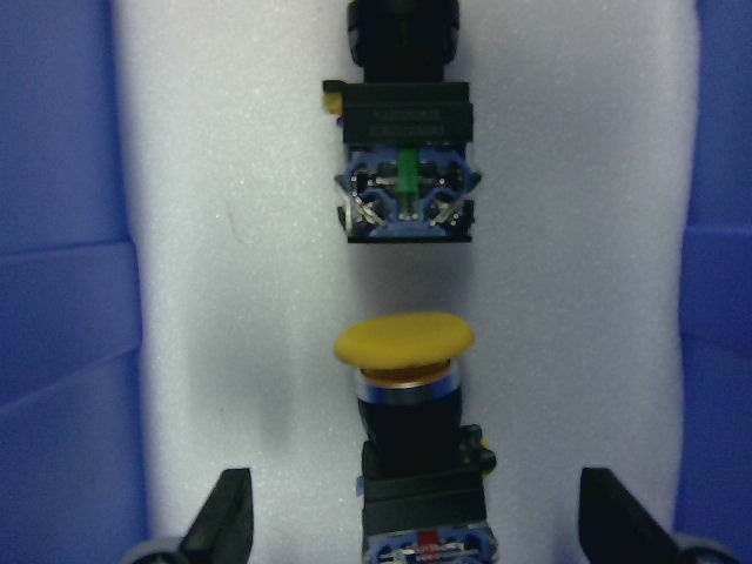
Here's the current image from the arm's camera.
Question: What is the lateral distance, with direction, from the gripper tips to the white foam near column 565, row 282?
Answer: About 4.6 centimeters to the right, I think.

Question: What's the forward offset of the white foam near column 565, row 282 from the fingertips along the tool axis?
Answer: 1.7 centimeters or so.

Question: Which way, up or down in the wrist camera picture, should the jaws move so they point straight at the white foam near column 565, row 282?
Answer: Shift up.

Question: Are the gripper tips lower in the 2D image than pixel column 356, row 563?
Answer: No.

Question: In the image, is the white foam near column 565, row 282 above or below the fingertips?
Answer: The white foam near column 565, row 282 appears above the fingertips in the image.

